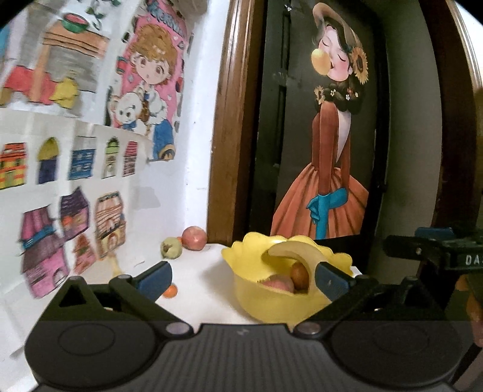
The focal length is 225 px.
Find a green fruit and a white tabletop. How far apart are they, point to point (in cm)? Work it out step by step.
Green fruit: at (171, 247), depth: about 49.8 cm
White tabletop: at (205, 290), depth: about 40.7 cm
Difference in the image plane: about 11.4 cm
Depth difference = 49.8 - 40.7 = 9.1 cm
Straight-line distance = sqrt(difference in the image plane^2 + depth difference^2) = sqrt(11.4^2 + 9.1^2) = 14.6 cm
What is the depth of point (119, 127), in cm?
30.8
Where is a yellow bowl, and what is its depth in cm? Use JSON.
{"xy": [271, 304], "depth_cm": 27.9}
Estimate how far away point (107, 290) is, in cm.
8.3
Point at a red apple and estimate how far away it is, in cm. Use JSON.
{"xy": [194, 237], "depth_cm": 55.8}
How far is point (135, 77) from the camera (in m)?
0.31
